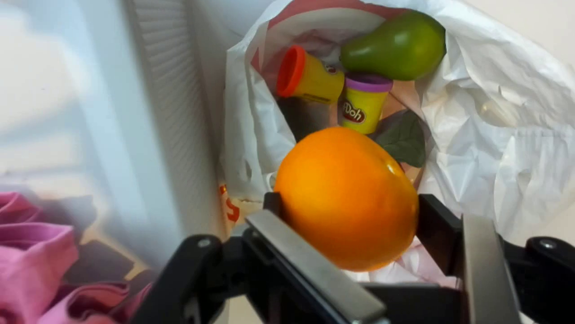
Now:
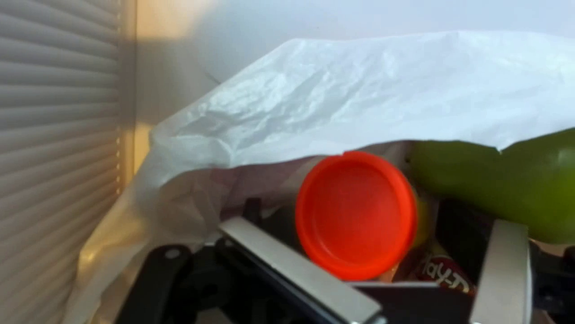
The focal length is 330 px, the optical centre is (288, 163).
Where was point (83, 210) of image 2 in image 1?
[201, 106]
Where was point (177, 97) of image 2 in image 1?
[221, 45]
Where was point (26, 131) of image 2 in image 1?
[187, 71]
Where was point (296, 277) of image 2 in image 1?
on the gripper
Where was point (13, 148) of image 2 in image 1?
[187, 78]
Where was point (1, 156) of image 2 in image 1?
[187, 80]
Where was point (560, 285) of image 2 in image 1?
on the gripper
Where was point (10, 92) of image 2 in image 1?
[183, 56]
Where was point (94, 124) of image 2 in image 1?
[194, 66]
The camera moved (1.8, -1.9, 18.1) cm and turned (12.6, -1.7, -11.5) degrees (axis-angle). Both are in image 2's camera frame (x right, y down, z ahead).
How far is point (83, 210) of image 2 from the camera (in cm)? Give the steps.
Match in image 1: (201, 106)
Lens distortion: small
Without the rotation = (201, 106) rotated by (-12.6, 1.7, 11.5) degrees = (218, 164)
Shift in x = 218 − 83 = 135 px
Pixels from centre = 218 − 288 = -70 px
Depth = (focal length × move right − pixels from centre × move ahead) / shift = (330 × 1.8 − (-70) × 18.1) / 135 = (594 − (-1267)) / 135 = 1861 / 135 = 13.8 cm
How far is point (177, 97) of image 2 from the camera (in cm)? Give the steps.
Match in image 1: (221, 45)
Lens distortion: small
Without the rotation = (221, 45) rotated by (-12.6, 1.7, 11.5) degrees = (251, 113)
Shift in x = 251 − 177 = 74 px
Pixels from centre = 251 − 288 = -37 px
Depth = (focal length × move right − pixels from centre × move ahead) / shift = (330 × 1.8 − (-37) × 18.1) / 74 = (594 − (-669.7)) / 74 = 1263.7 / 74 = 17.1 cm
